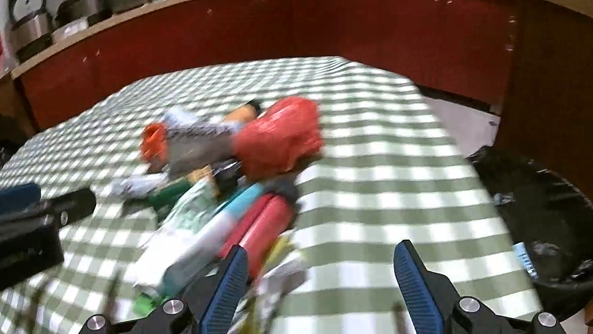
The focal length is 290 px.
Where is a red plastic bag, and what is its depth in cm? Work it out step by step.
Position in the image: (283, 135)
Endpoints: (264, 113), (295, 163)
Size in pixels = √((295 − 264)² + (163 − 113)²) = 59 px
Physical size ≈ 4.4 cm
Distance = focal length × physical size / size in pixels = 290 × 4.4 / 59 = 21.6 cm
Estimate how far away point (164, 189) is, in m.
0.178
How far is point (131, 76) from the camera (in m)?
1.071
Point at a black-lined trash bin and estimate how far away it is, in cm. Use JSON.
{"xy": [562, 240], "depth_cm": 27.6}
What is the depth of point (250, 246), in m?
0.141
